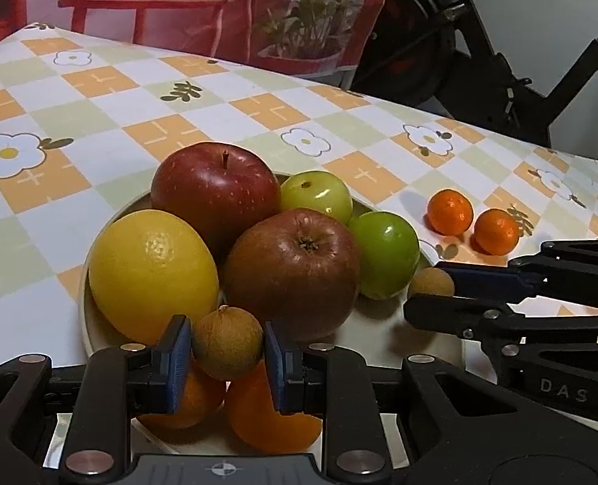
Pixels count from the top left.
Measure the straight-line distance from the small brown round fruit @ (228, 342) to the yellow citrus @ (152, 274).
Looks like 0.052 metres.
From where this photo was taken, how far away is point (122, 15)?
It's about 0.713 metres away.
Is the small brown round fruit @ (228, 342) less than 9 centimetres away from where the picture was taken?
No.
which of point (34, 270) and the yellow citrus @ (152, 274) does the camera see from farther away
The more distant is point (34, 270).
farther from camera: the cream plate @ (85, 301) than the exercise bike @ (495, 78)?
No.
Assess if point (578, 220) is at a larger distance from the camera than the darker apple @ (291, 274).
Yes.
